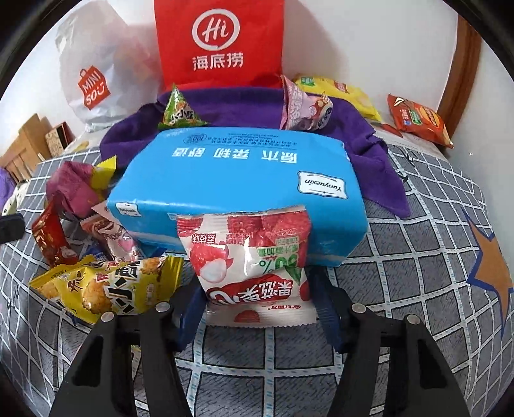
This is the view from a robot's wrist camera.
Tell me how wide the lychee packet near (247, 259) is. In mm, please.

I'd estimate 52 mm.

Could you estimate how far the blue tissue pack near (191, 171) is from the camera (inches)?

Looks like 4.1 in.

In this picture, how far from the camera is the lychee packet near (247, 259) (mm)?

Close to 86 mm.

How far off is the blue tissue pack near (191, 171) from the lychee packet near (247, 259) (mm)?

I'd say 59 mm.

